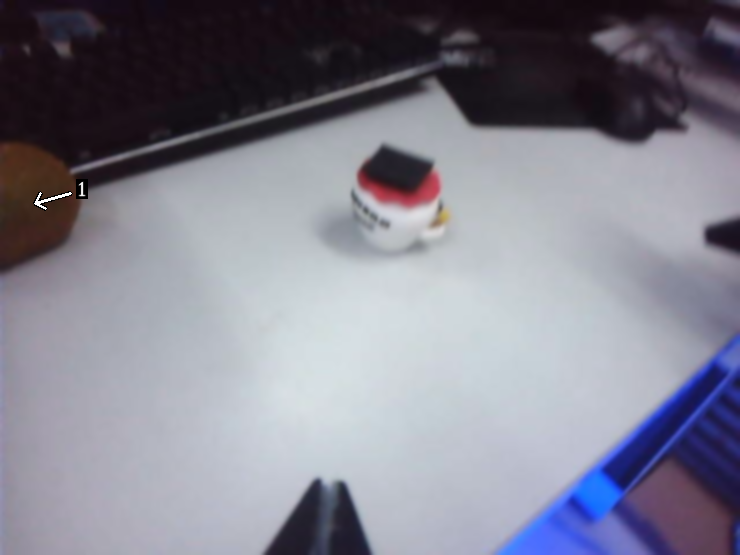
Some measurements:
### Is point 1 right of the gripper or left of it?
left

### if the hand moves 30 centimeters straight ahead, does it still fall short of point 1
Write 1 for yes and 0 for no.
0

